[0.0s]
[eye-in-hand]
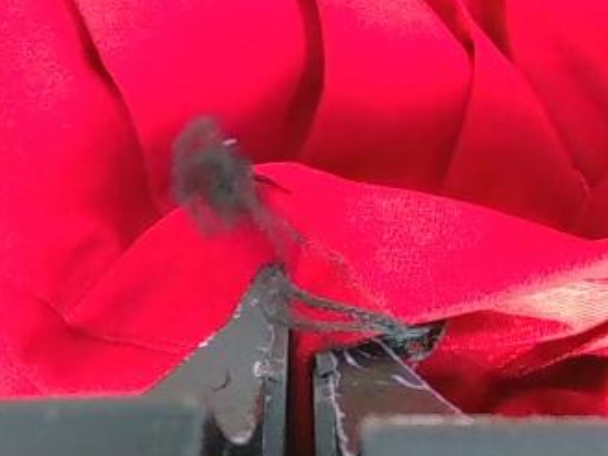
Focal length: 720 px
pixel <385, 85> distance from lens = 23.1 centimetres.
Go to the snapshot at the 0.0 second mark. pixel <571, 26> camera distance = 28.6 centimetres.
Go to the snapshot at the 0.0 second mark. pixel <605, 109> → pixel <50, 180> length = 21.0 centimetres.
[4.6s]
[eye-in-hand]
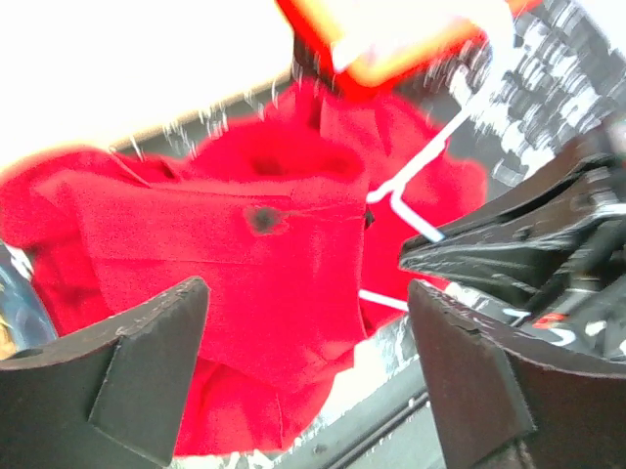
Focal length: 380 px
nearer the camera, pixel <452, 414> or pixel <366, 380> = Pixel <452, 414>.
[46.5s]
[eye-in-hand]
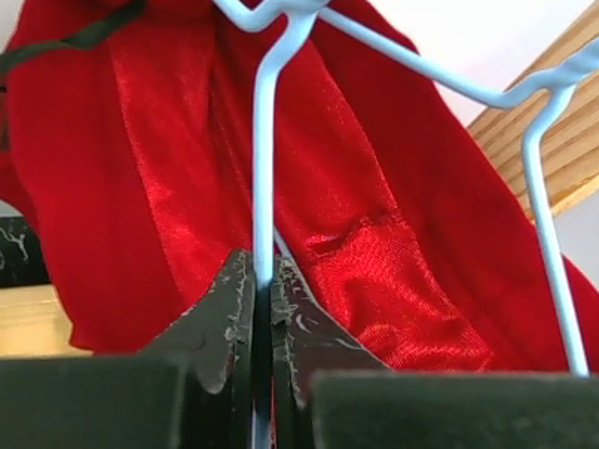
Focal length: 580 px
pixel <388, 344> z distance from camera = 23.6 centimetres.
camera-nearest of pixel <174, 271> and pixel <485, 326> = Pixel <174, 271>.
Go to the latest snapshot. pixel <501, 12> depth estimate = 50.8 centimetres.
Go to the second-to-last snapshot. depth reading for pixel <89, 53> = 42.5 centimetres.
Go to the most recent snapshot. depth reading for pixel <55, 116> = 19.7 centimetres.
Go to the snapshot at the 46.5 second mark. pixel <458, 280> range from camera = 23.9 centimetres.
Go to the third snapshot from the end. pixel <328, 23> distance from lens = 22.1 centimetres.
